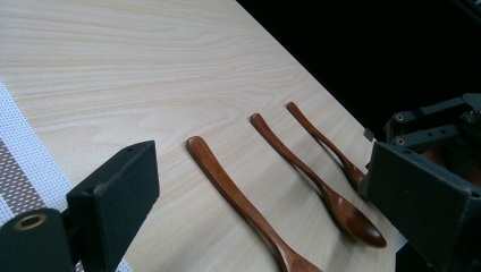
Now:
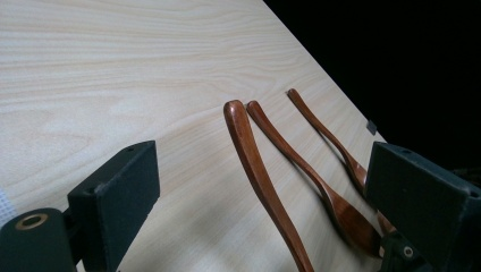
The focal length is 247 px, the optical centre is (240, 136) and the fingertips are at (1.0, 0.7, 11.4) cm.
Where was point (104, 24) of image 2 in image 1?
[130, 55]
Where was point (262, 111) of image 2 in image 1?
[264, 122]
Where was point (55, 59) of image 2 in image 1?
[96, 86]
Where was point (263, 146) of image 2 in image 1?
[266, 152]
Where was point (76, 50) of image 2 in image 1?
[111, 78]
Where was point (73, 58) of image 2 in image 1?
[109, 84]
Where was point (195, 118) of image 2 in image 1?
[207, 129]
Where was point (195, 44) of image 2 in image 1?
[203, 67]
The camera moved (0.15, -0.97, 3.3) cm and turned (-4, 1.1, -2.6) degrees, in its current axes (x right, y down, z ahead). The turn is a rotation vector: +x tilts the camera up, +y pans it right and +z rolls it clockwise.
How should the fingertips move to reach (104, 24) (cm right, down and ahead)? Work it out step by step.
In image 1: (130, 55)
Lens distortion: small
With the camera's turn undone = (130, 55) rotated by (4, -1.1, 2.6) degrees = (126, 29)
Disparity in x = 126 - 104 = 22 px
Pixels from centre = 126 - 240 = -114 px
Depth = (focal length * move right - pixels from centre * move ahead) / disparity = (247 * 0.15 - (-114) * 3.3) / 22 = (37.05 - (-376.2)) / 22 = 413.25 / 22 = 18.8 cm
Right of the camera = (x - centre x) * depth / focal length = (104 - 240) * 18.8 / 247 = -10.4 cm
Down from the camera = (y - centre y) * depth / focal length = (24 - 136) * 18.8 / 247 = -8.5 cm
From the fingertips = (right, down, depth) - fingertips = (-10.4, -8.5, 18.8) - (1.0, 0.7, 11.4) = (-11.4, -9.2, 7.4) cm
Would closing now pinch that exact spot? no
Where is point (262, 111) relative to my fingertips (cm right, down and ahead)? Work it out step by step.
In image 1: (264, 122)
Lens distortion: small
With the camera's turn undone = (264, 122) rotated by (4, -1.1, 2.6) degrees = (260, 106)
Disparity in y = 106 - 111 = -5 px, too small to triangulate
Estimated depth ~ 24.4 cm
Right of the camera = (x - centre x) * depth / focal length = (262 - 240) * 24.4 / 247 = 2.2 cm
Down from the camera = (y - centre y) * depth / focal length = (111 - 136) * 24.4 / 247 = -2.5 cm
From the fingertips = (right, down, depth) - fingertips = (2.2, -2.5, 24.4) - (1.0, 0.7, 11.4) = (1.2, -3.2, 13.0) cm
Would closing now pinch that exact spot? no
